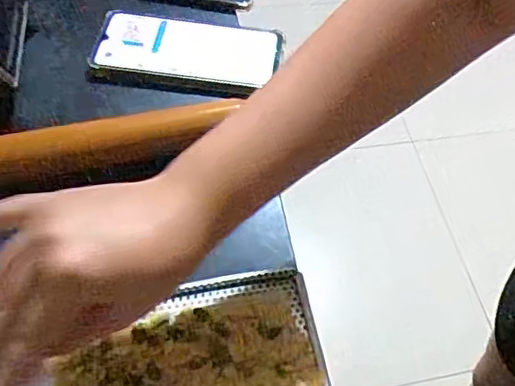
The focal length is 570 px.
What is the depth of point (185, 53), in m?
0.520
